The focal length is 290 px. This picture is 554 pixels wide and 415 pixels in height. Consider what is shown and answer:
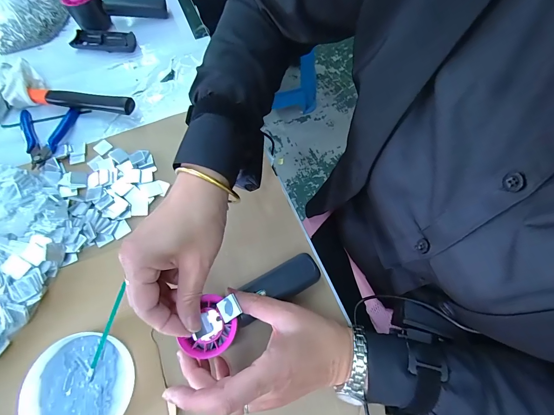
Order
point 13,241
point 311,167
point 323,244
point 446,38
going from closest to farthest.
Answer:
point 446,38
point 13,241
point 323,244
point 311,167

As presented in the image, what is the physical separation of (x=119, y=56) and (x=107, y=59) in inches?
0.74

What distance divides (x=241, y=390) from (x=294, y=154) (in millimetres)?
1130

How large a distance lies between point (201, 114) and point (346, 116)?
1.191 metres

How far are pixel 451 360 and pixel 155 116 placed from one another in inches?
18.76

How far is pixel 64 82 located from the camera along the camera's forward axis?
1.529 feet

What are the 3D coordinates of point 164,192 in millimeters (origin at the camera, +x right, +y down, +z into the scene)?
(-151, -20, 391)

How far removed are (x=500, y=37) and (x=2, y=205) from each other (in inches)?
18.96

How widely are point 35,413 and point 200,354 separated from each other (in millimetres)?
177

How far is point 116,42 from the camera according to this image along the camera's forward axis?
0.498m

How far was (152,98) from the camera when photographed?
46.4 centimetres

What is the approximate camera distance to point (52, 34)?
1.695 feet

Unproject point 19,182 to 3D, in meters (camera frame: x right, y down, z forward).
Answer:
(-0.314, -0.030, 0.355)

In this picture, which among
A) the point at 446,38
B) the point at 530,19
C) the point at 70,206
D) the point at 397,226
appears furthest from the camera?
the point at 70,206

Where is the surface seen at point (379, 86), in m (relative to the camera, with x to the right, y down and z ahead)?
(0.078, -0.092, 0.223)

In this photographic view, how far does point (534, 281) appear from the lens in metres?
0.163

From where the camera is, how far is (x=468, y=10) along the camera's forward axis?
0.504 feet

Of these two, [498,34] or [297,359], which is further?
[297,359]

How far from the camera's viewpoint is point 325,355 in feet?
0.841

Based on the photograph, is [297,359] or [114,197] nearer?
[297,359]

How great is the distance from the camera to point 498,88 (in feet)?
0.518

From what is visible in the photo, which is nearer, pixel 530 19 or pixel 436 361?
pixel 530 19

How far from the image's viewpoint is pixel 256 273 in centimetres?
35.2
